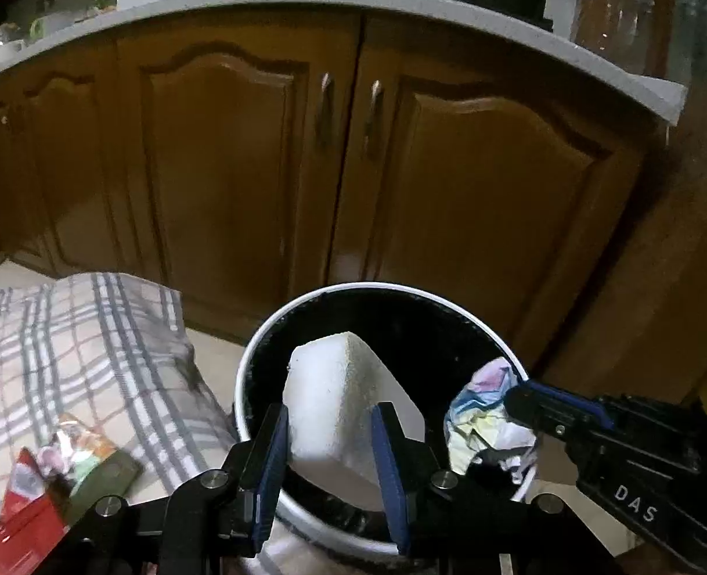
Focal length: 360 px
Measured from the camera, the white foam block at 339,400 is eleven centimetres away.
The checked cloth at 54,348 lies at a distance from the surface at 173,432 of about fourteen centimetres.
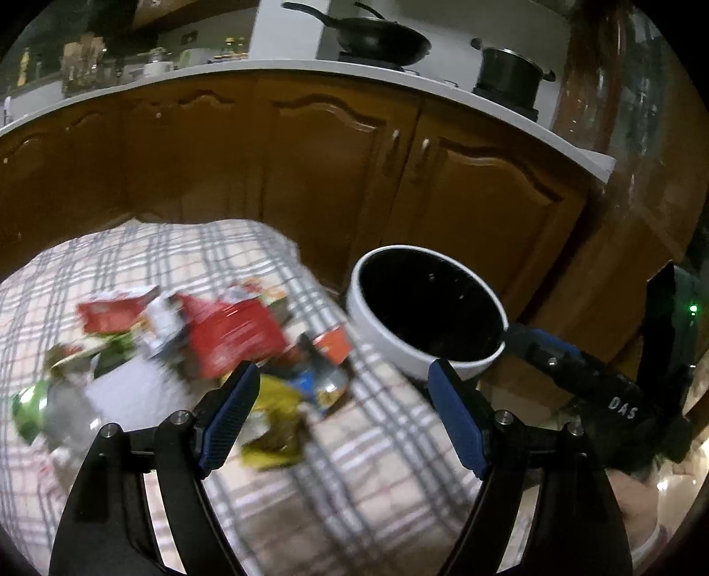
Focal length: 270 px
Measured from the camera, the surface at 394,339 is twenty-four centimetres away.
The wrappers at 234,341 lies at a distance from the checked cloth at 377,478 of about fourteen centimetres.
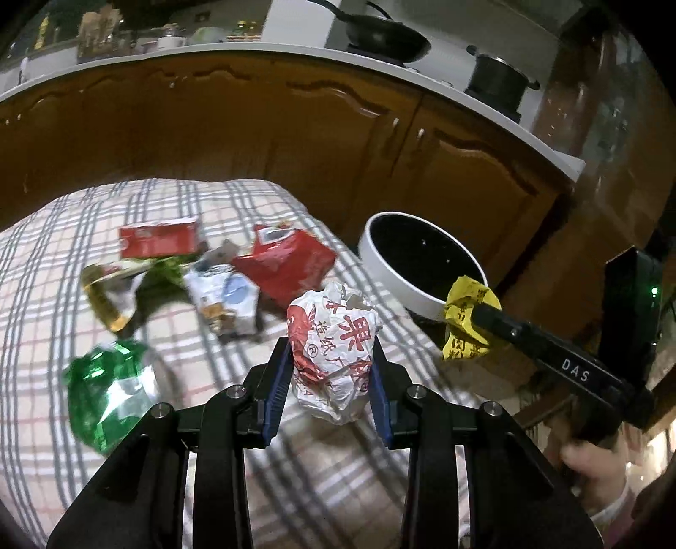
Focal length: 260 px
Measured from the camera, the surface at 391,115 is fifty-seven centimetres away.
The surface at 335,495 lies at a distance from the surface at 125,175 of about one hundred sixty-seven centimetres.
